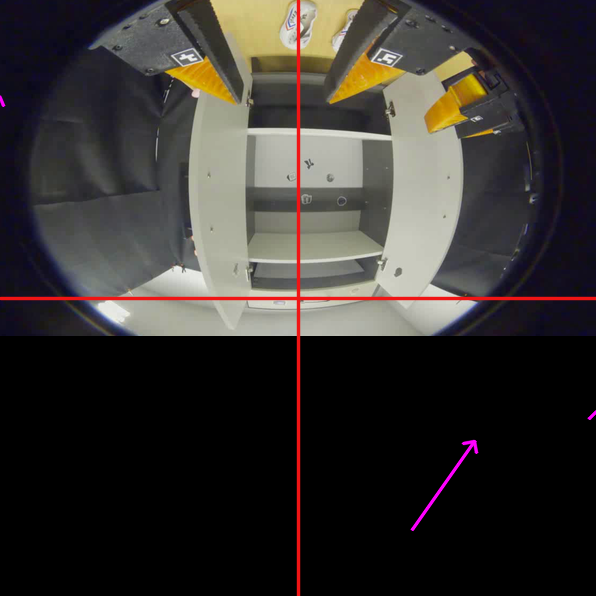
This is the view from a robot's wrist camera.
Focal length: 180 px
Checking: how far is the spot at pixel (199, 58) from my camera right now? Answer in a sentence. The distance from the camera to the spot at pixel (199, 58) is 6.2 cm.
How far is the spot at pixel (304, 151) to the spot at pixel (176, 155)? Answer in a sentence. The real-world distance between the spot at pixel (304, 151) and the spot at pixel (176, 155) is approximately 83.0 cm.
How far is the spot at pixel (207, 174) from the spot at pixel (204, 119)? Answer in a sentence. A straight line from the spot at pixel (207, 174) to the spot at pixel (204, 119) would be 9.7 cm long.
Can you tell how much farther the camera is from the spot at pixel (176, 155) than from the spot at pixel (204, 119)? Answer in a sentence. Along the optical axis, the spot at pixel (176, 155) is offset behind the spot at pixel (204, 119) by 70.0 cm.
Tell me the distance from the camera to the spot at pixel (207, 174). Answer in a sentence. The spot at pixel (207, 174) has a depth from the camera of 23.6 cm.
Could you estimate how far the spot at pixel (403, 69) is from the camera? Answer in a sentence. The distance between the lens and the spot at pixel (403, 69) is 7.1 cm.
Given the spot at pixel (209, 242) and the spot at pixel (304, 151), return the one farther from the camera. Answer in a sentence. Out of the spot at pixel (209, 242) and the spot at pixel (304, 151), the one further from the camera is the spot at pixel (304, 151).
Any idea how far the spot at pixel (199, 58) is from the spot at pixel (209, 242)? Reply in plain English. Straight-line distance, the spot at pixel (199, 58) to the spot at pixel (209, 242): 28.0 cm.
